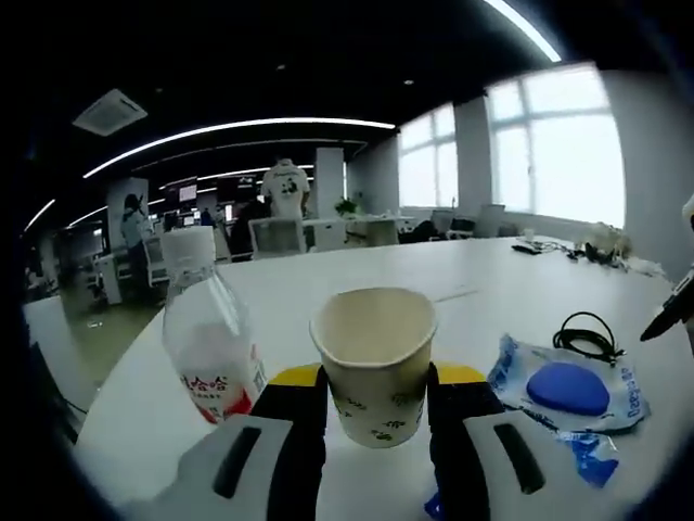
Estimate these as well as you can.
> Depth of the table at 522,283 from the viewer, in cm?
50.1 cm.
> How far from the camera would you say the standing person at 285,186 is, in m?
2.292 m.
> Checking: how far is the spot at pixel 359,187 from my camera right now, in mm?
6523 mm.
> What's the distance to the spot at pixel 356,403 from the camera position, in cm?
8.8 cm.
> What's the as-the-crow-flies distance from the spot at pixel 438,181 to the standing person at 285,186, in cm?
247.6 cm.
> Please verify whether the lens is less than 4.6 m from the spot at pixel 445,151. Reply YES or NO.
YES.
